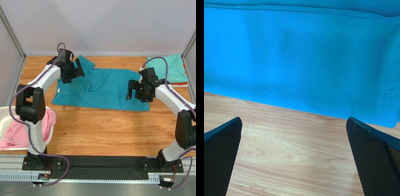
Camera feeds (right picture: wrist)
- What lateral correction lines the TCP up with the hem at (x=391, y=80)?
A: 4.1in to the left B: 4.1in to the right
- B
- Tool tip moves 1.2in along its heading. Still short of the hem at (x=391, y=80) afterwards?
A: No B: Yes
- B
